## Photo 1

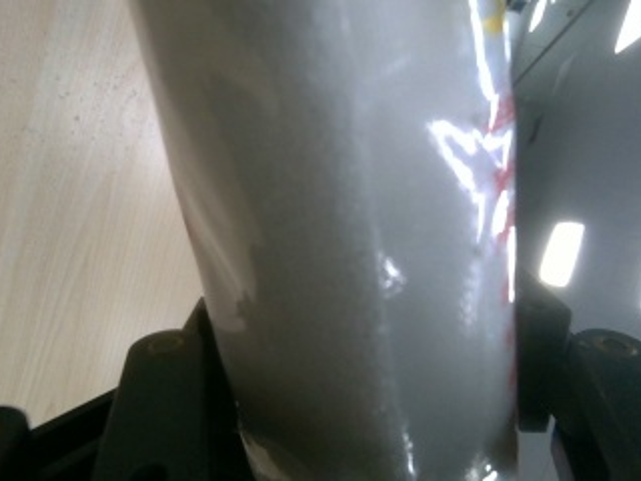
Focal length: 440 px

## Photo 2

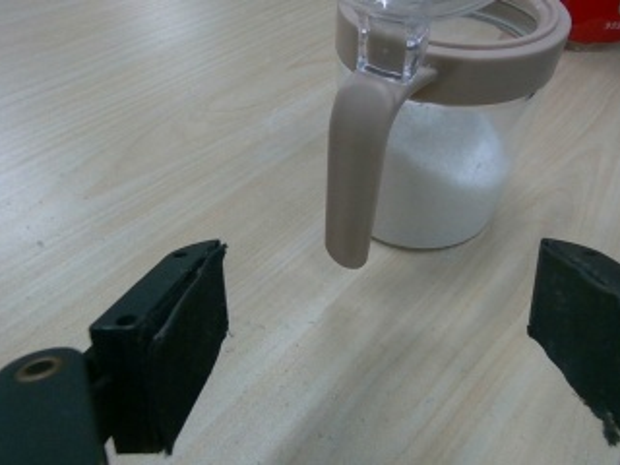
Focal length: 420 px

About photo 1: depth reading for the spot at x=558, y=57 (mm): 2263
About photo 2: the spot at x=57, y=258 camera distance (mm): 193
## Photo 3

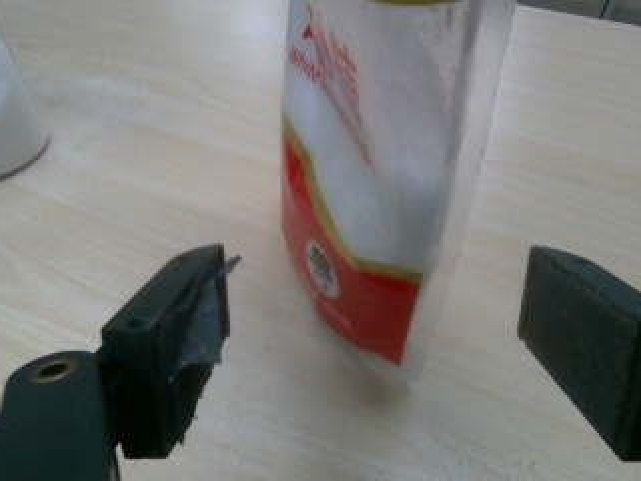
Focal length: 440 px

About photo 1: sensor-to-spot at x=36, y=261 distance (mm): 216
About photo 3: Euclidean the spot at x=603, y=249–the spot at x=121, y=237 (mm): 249
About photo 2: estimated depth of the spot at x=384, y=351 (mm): 159
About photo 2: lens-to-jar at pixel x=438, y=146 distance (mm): 147
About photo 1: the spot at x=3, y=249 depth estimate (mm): 195
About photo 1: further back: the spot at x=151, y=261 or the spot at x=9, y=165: spot at x=151, y=261
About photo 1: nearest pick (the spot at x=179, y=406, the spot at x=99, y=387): spot at x=179, y=406
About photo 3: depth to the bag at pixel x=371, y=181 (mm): 113
